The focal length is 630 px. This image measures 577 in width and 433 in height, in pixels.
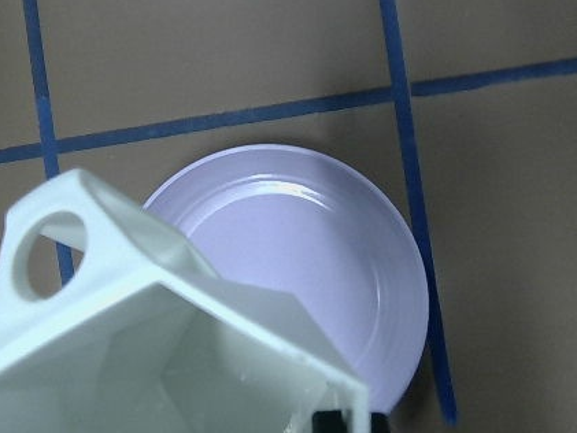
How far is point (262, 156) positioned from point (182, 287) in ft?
0.855

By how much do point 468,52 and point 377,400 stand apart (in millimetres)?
227

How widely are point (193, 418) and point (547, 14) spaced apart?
0.327 meters

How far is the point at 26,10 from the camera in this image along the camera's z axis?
432 millimetres

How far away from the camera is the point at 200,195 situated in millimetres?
411

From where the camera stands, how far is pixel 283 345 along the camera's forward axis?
0.141 m

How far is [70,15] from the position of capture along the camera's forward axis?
42.8 centimetres

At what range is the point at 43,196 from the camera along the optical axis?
0.181 metres

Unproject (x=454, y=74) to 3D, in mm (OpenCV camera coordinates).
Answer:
(106, -91, 401)

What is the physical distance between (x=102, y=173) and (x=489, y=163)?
10.03 inches

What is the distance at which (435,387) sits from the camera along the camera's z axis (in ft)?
1.338

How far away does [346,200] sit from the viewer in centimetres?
40.1

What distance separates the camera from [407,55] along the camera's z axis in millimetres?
404

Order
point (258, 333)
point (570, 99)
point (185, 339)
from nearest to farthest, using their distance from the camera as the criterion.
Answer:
point (258, 333)
point (185, 339)
point (570, 99)

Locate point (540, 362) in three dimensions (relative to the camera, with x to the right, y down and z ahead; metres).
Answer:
(0.161, 0.093, 0.400)

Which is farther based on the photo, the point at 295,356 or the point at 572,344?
the point at 572,344

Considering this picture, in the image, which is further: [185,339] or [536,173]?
[536,173]

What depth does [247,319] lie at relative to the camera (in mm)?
141

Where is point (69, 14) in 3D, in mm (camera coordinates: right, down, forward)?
(-147, -135, 428)

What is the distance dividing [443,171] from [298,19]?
5.36 inches

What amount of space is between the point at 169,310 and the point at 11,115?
29.8cm

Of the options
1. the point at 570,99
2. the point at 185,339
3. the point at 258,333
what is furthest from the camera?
the point at 570,99
